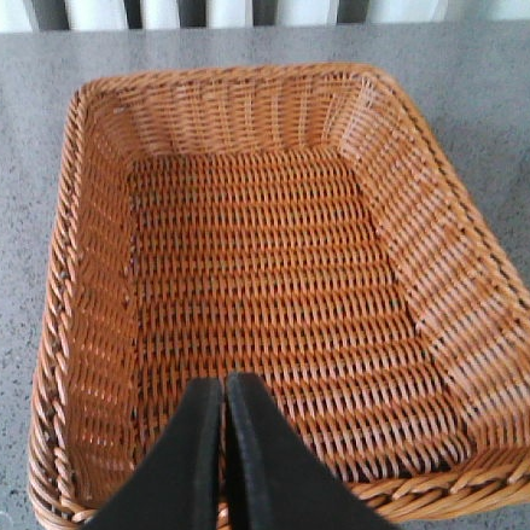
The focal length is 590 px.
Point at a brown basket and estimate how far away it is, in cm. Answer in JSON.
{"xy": [274, 222], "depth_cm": 41.2}
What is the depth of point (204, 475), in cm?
7.8
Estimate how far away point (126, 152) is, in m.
0.452
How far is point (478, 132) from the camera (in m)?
0.520
